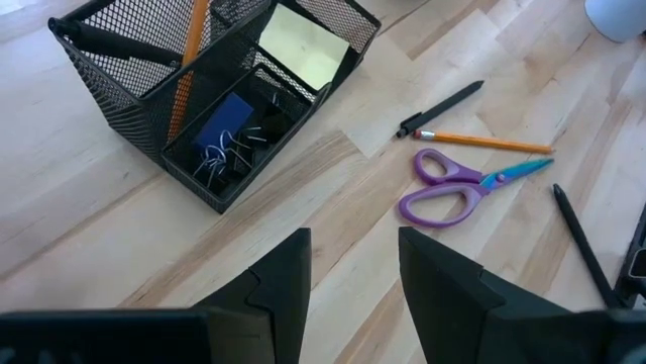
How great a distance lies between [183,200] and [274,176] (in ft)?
0.230

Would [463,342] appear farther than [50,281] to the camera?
No

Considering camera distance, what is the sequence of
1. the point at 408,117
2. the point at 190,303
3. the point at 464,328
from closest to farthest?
the point at 464,328 < the point at 190,303 < the point at 408,117

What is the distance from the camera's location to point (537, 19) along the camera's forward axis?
45.2 cm

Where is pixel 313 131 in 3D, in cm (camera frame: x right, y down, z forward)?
(-1.1, -4.6, 28.8)

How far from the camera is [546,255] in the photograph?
324 mm

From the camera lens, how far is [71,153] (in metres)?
0.224

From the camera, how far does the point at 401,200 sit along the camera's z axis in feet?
0.946

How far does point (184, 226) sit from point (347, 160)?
0.143 m

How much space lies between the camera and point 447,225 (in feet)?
0.963

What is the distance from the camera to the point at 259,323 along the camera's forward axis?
5.2 cm

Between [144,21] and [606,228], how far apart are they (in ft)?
1.560

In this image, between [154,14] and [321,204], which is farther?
[321,204]

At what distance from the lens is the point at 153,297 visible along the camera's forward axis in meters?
0.213

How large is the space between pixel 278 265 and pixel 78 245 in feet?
0.657

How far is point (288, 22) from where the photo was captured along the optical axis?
305 mm

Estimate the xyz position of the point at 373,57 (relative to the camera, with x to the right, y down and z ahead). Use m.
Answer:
(0.049, -0.132, 0.337)

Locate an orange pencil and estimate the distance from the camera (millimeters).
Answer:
(195, 30), 202 millimeters
